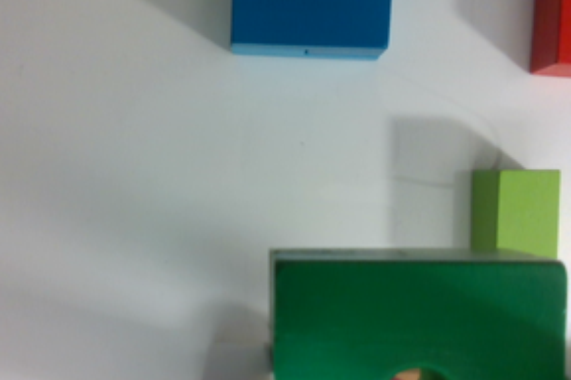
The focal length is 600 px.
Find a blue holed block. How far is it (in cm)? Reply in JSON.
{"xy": [292, 10], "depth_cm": 26.9}
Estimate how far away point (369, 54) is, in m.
0.283
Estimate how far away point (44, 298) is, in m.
0.304
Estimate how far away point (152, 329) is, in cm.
30.4
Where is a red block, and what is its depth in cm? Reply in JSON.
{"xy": [552, 12], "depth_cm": 27.8}
